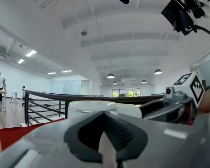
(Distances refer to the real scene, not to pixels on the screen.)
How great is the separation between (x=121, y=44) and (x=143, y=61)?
2339 mm

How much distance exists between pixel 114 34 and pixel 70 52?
83.33 inches

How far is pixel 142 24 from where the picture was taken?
74.80 inches

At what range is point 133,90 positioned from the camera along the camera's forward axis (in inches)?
247.47

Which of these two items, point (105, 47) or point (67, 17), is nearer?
point (67, 17)

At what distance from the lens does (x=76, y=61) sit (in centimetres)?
299.0

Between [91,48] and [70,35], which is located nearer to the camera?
[70,35]

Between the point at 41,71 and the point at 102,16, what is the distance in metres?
6.293

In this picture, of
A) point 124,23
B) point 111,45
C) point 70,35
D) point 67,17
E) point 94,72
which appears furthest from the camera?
point 94,72

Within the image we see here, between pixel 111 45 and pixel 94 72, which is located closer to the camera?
pixel 111 45

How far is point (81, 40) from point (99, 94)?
16.714ft

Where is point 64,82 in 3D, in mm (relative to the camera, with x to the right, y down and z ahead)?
(-3596, -53, 5524)

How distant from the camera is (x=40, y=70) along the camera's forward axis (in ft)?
14.402

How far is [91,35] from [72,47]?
1.032 meters

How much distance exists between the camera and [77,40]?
2.789 meters

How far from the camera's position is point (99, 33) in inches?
95.62

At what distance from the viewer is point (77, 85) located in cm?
543.2

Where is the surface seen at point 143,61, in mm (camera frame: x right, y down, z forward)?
(2798, -1552, 4468)

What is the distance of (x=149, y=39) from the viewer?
245.6cm

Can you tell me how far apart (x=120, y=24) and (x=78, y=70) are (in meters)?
2.829

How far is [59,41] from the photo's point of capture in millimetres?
1866

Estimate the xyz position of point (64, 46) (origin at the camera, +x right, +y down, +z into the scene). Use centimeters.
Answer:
(-160.6, -145.3, 215.4)

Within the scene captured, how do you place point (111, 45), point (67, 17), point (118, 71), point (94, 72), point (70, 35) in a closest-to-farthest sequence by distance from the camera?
point (67, 17) < point (70, 35) < point (111, 45) < point (94, 72) < point (118, 71)
